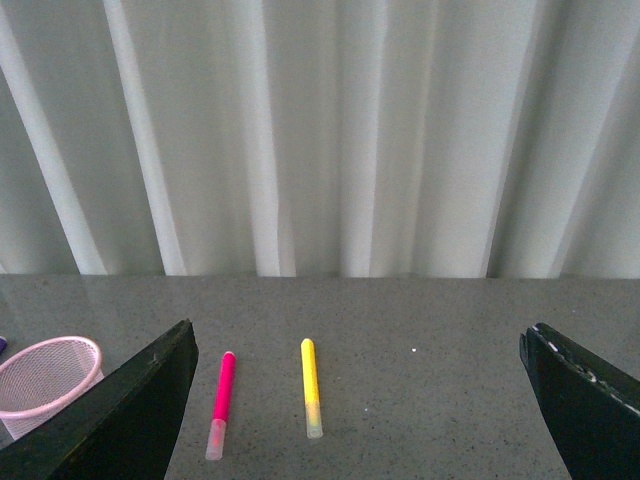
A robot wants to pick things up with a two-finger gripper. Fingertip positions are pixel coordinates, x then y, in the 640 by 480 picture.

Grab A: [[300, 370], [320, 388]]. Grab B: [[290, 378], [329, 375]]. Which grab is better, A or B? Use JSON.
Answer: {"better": "B", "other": "too_narrow"}

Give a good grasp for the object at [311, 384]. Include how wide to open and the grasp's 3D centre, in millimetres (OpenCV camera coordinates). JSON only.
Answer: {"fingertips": [[294, 380], [325, 378]], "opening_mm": 36, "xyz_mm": [-12, 155, 457]}

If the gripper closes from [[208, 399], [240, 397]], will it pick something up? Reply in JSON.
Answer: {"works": true}

